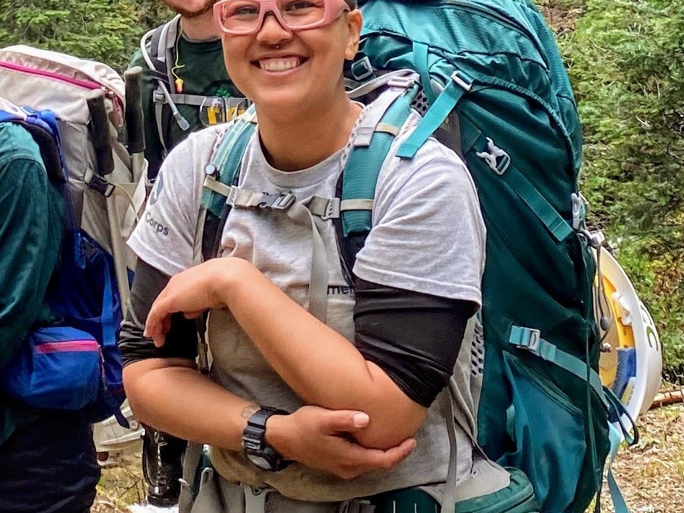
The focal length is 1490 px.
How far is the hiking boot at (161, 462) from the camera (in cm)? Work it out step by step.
Opposite edges: (165, 433), (161, 507)
Actual size ≈ 13.7 cm
Size in pixels = √((165 - 161)² + (507 - 433)²) = 74 px
Distance = focal length × actual size / size in pixels = 1490 × 13.7 / 74 = 275.9 cm
